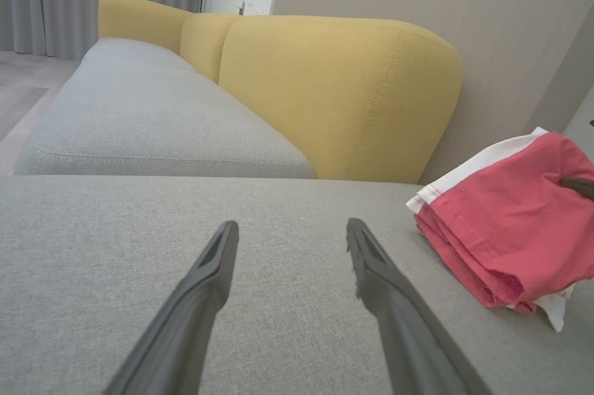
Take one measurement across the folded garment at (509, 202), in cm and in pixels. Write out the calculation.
Real size ≈ 16.1 cm
Opposite edges: (473, 156), (574, 285)
Size in pixels = sqrt((574 - 473)^2 + (285 - 156)^2) = 164 px
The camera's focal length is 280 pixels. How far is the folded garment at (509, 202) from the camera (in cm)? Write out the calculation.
Distance from the camera = focal length * real size / size in pixels = 280 * 16.1 / 164 = 27.5 cm
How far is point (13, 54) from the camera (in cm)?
227.3
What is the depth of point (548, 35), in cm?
55.2
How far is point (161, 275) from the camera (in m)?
0.195
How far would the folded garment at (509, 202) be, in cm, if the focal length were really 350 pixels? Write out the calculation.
Distance from the camera = focal length * real size / size in pixels = 350 * 16.1 / 164 = 34.4 cm
